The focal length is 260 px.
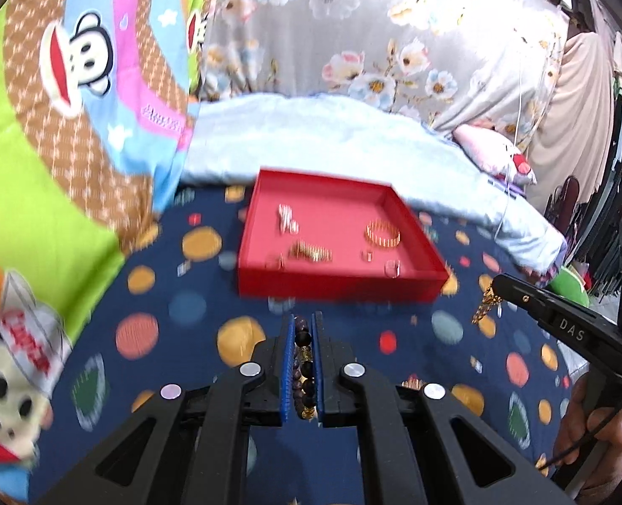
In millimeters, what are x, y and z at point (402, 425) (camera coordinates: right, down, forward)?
(22, 41, 48)

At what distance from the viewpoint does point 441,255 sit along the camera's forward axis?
39.8cm

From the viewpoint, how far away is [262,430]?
0.556ft

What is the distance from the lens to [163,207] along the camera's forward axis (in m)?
0.378

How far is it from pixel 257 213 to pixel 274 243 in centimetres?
7.4

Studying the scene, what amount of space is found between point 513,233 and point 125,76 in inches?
39.82

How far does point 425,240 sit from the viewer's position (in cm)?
33.9

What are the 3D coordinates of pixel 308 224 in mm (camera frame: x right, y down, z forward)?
(-4, -42, 394)

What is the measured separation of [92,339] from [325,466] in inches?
9.85

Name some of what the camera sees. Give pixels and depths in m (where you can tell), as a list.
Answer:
- dark beaded bracelet (304, 365)
- red tray (336, 288): 0.269 m
- gold bangle (381, 232)
- gold chain (485, 304)
- floral cover (386, 41): 0.814 m
- colourful cartoon monkey quilt (49, 146)

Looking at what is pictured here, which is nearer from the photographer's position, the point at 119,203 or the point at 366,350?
the point at 366,350

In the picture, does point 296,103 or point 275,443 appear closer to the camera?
point 275,443

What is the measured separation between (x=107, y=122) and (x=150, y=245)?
0.268 metres

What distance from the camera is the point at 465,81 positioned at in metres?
0.889

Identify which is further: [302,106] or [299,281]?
[302,106]

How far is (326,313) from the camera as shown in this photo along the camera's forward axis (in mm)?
271

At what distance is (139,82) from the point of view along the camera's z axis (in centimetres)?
40.2

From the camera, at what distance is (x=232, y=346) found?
0.223 m
